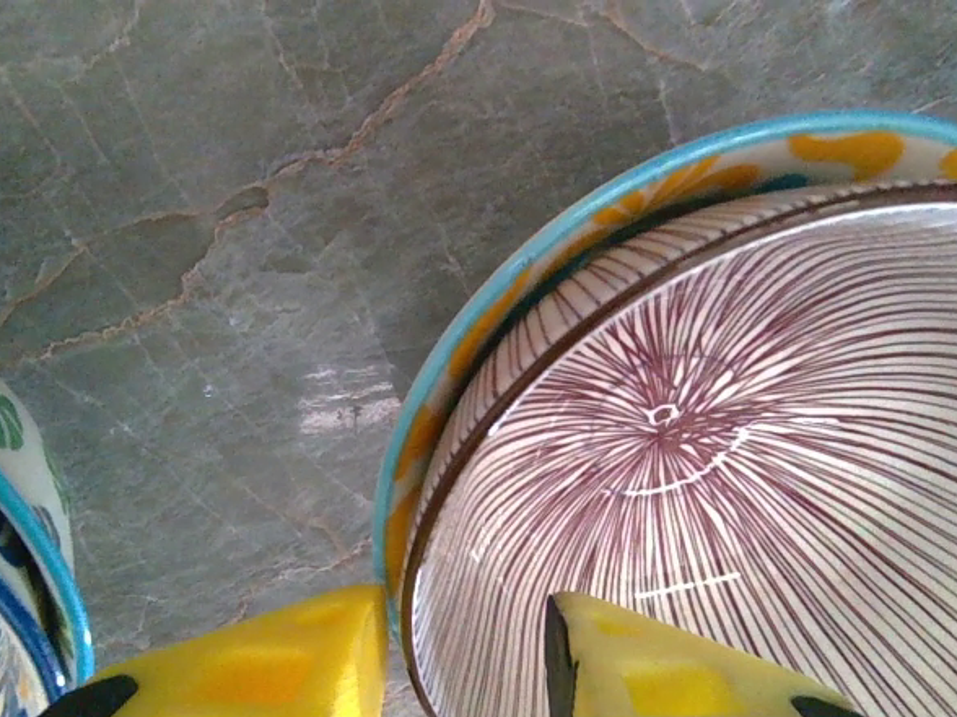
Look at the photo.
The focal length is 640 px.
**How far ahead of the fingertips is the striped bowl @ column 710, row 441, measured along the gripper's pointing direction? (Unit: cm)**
About 4.3 cm.

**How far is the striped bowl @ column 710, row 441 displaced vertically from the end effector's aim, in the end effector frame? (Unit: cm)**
0.7 cm up.

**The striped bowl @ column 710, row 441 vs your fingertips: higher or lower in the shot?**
Higher.

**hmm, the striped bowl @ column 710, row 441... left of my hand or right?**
Right.

